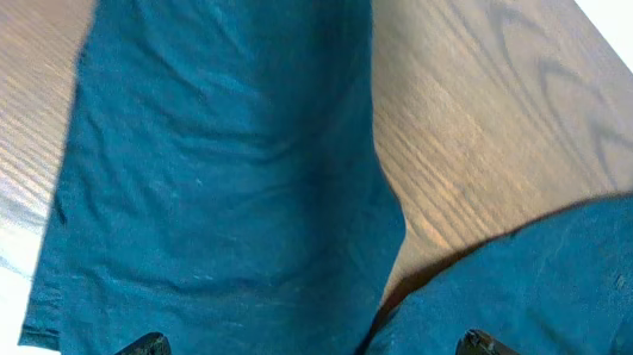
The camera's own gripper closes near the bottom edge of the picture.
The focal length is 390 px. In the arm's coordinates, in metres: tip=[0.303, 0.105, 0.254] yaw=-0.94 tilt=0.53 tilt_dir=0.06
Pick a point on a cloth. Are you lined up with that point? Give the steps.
Cloth: at (223, 238)
Where the gripper would land: (223, 247)
Offset right in the picture ≈ 0.000 m
Offset up in the picture ≈ 0.009 m
Picture right, in the arm's axes = (cos(yaw), sin(yaw)) = (cos(-0.94), sin(-0.94)) = (0.590, -0.808)
Picture up, in the arm's axes = (-sin(yaw), cos(yaw)) = (0.808, 0.590)
Move = offset right × picture right + offset up × picture up = 0.000 × (0.590, -0.808) + 0.009 × (0.808, 0.590) = (0.007, 0.005) m
Goal = tip + move = (0.303, 0.105) + (0.007, 0.005) = (0.310, 0.110) m
Distance to move = √(0.007² + 0.005²) = 0.009 m
Lined up (within 0.02 m)? 0.009 < 0.02, so yes
